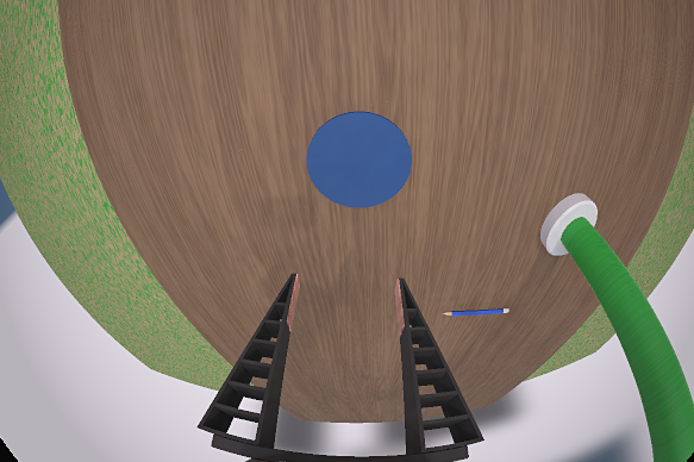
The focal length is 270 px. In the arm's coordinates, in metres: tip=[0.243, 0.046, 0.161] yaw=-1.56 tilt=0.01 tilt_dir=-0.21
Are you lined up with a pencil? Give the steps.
Pencil: pixel (476, 312)
Spot straight below the gripper: (351, 179)
Offset right in the picture ≈ 0.207 m
Offset up in the picture ≈ -0.225 m
Picture right, in the arm's axes = (cos(yaw), sin(yaw)) = (cos(-1.56), sin(-1.56)) = (0.011, -1.000)
Picture up, in the arm's axes = (-sin(yaw), cos(yaw)) = (1.000, 0.011)
Move = offset right × picture right + offset up × picture up = 0.207 × (0.011, -1.000) + (-0.225) × (1.000, 0.011) = (-0.223, -0.209) m
Target = tip + move = (0.243, 0.046) + (-0.223, -0.209) = (0.020, -0.163) m
Length of the move = √((-0.223)² + (-0.209)²) = 0.306 m
Lined up (within 0.02 m)? 0.306 ≥ 0.02, so no
